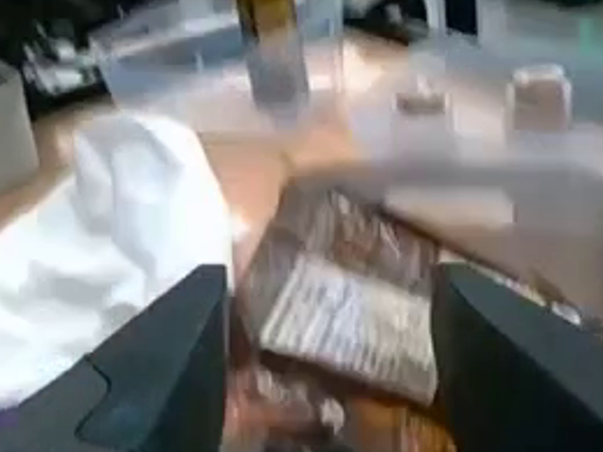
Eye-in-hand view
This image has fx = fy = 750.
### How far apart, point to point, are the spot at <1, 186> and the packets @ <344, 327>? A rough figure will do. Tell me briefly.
Just about 41 cm.

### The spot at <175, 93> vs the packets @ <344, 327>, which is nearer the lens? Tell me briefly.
The packets @ <344, 327>, I think.

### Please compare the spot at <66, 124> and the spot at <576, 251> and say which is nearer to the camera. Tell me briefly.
The spot at <576, 251> is the nearer one.

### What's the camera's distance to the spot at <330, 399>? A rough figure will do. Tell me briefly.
The depth is 26 cm.

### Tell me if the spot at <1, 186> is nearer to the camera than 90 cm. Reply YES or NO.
YES

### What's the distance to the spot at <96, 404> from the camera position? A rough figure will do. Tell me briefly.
About 7 cm from the camera.

